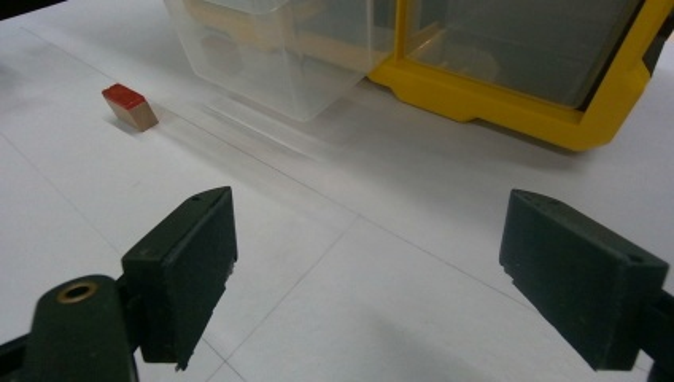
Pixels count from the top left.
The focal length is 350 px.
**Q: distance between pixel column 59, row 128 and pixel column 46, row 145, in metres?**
0.020

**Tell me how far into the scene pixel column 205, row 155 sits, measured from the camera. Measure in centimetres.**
23.1

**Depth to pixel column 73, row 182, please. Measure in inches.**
8.7

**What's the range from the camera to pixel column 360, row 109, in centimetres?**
25.4

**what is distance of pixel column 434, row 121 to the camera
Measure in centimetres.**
23.9

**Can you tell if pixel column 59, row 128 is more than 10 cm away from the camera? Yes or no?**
Yes

